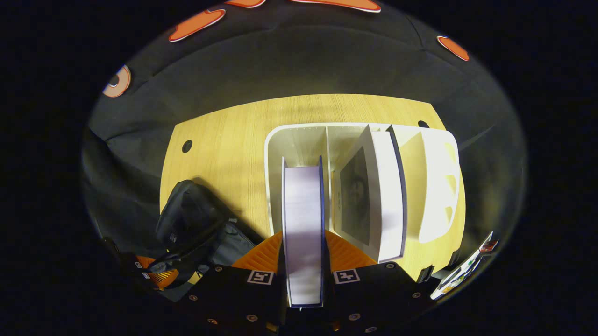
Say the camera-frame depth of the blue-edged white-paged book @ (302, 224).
0.122 m or so.

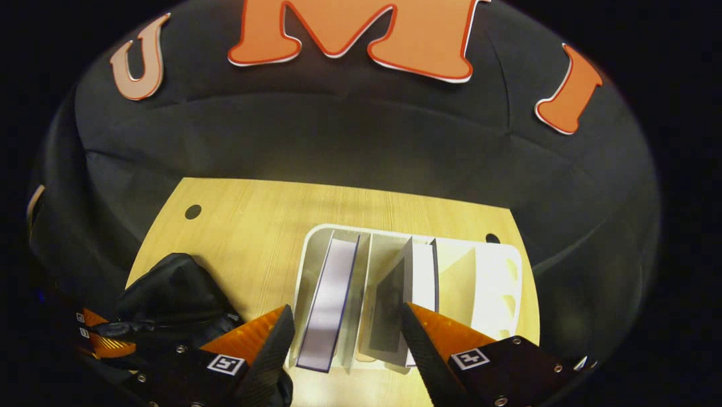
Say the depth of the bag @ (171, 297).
0.256 m or so.

